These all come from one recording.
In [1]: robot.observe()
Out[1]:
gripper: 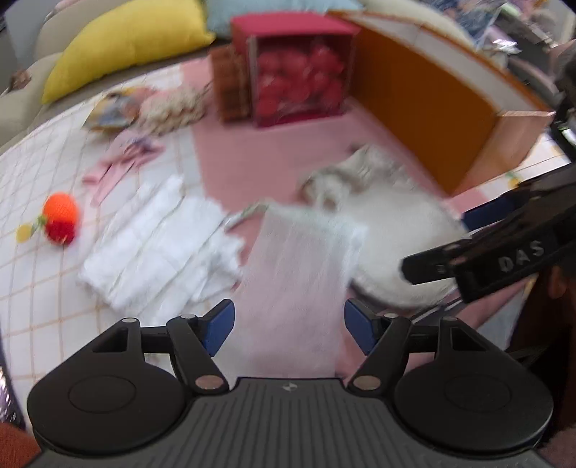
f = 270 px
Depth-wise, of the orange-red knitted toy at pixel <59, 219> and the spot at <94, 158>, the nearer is the orange-red knitted toy at pixel <59, 219>.
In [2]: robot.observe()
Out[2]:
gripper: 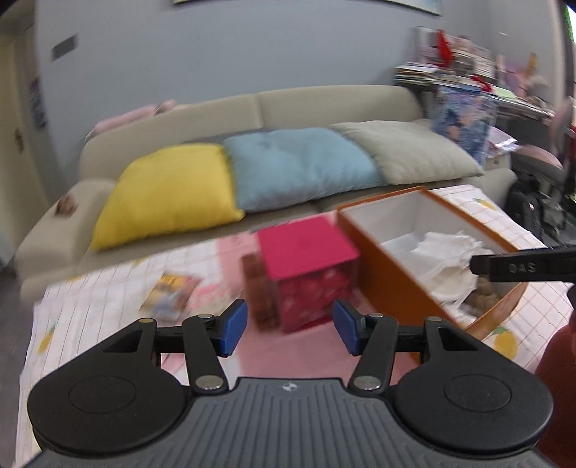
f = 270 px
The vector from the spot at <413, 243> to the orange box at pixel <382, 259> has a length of 230 millimeters.
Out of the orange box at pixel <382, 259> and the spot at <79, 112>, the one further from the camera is the spot at <79, 112>.
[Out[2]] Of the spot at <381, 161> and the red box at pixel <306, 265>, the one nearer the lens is the red box at pixel <306, 265>.
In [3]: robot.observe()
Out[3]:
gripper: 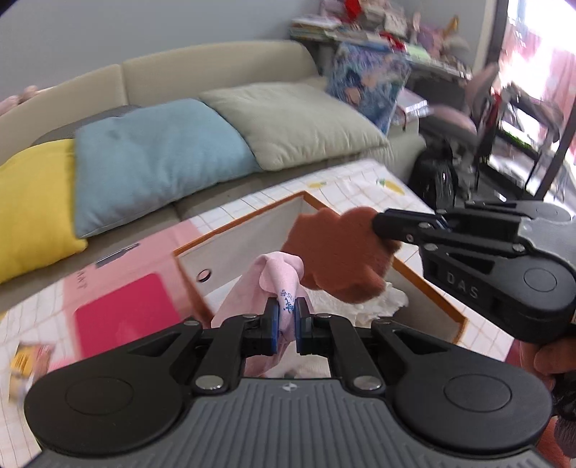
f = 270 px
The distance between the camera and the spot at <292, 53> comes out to 1157 millimeters.
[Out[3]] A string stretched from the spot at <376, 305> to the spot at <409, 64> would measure 843 millimeters.
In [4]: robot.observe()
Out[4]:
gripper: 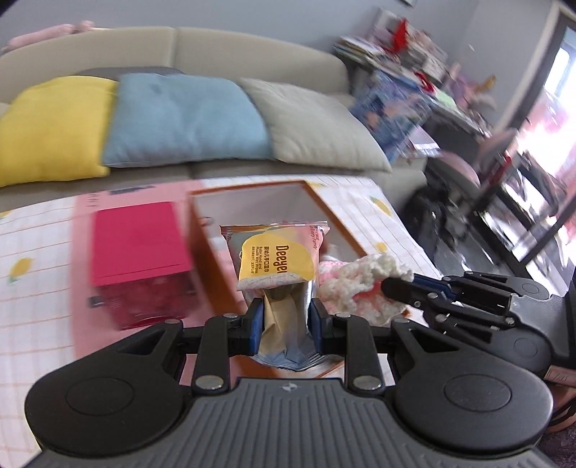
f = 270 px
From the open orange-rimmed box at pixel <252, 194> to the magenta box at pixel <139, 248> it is 218 millimeters.
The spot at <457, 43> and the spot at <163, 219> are 2389 millimeters apart.
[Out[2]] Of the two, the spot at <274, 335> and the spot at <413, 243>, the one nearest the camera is the spot at <274, 335>.
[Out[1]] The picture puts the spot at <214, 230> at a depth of 212 millimeters.
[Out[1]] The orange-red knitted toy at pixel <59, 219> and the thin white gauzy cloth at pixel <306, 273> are 241 millimeters apart.
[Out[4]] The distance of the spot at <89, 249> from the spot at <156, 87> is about 482 millimeters.
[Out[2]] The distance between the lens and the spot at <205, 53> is 1110 millimeters.
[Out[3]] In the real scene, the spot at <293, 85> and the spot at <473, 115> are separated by 1167 millimeters, point to point.
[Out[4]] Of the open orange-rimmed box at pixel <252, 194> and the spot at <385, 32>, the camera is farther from the spot at <385, 32>.
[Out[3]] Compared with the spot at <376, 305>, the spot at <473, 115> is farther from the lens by 883 millimeters.
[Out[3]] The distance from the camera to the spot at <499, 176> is 1494 millimeters.
